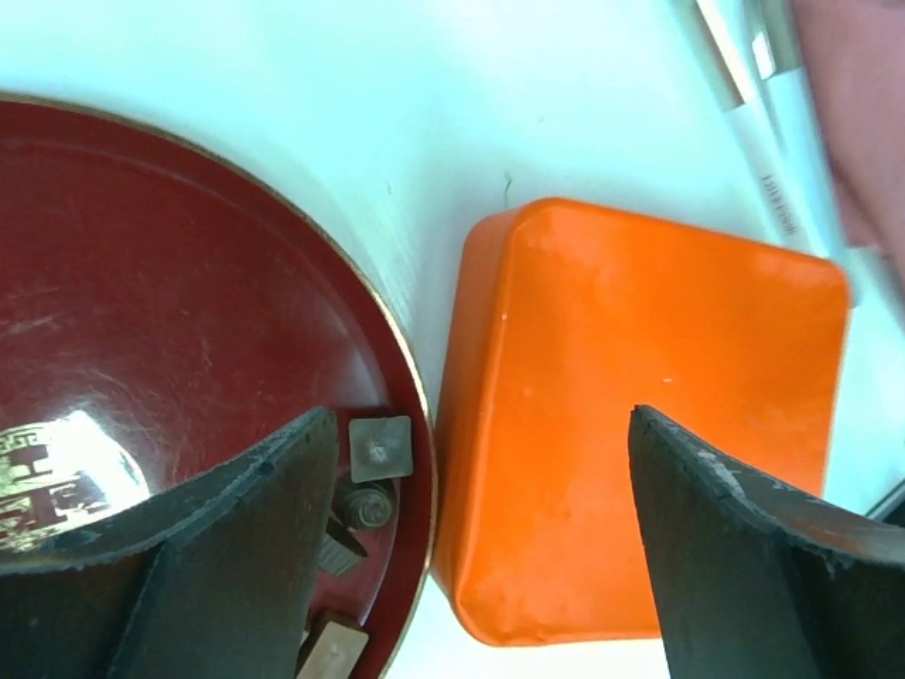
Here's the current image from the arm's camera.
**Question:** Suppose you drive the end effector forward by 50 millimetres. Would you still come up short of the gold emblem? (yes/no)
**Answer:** no

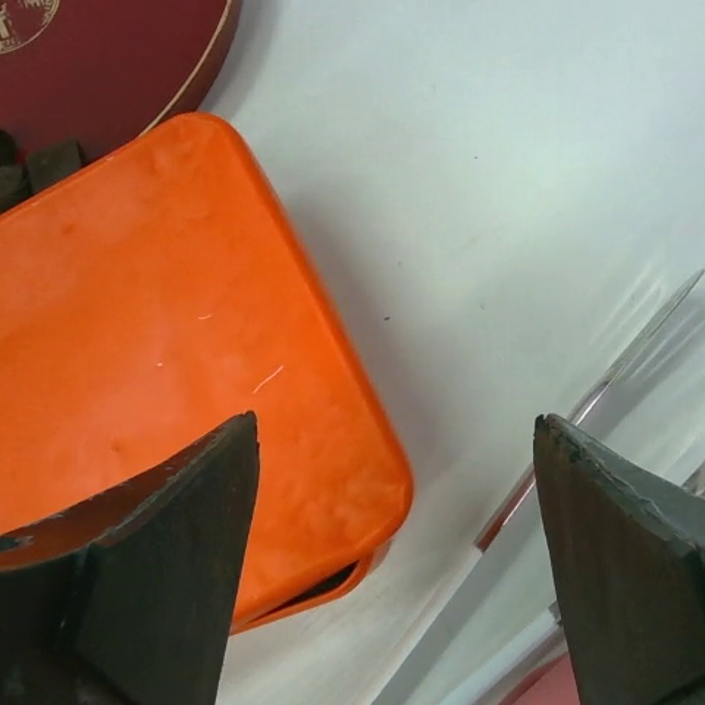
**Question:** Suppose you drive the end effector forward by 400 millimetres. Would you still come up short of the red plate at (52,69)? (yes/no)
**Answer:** no

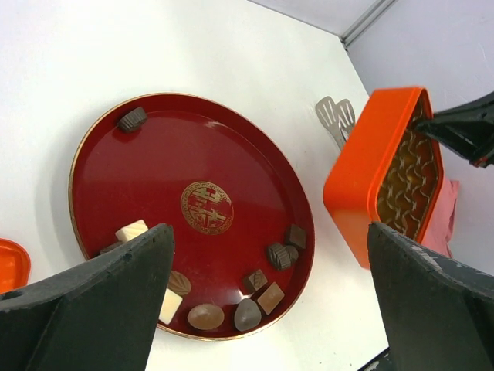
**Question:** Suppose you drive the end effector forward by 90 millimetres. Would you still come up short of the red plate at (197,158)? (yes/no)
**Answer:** yes

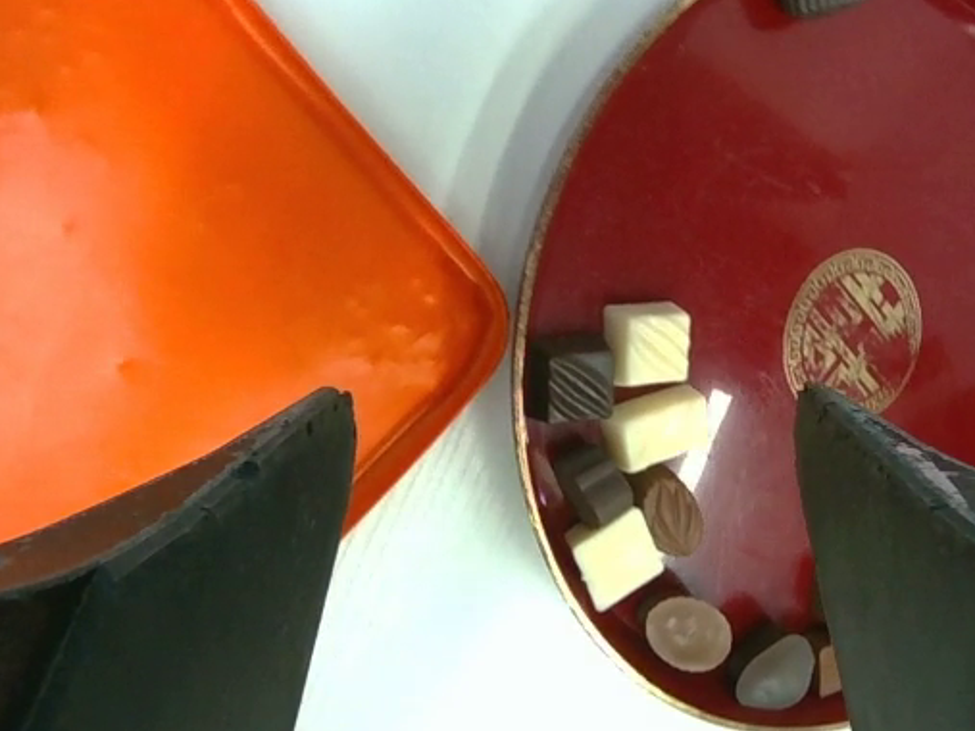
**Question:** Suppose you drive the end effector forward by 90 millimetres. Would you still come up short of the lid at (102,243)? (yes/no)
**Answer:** no

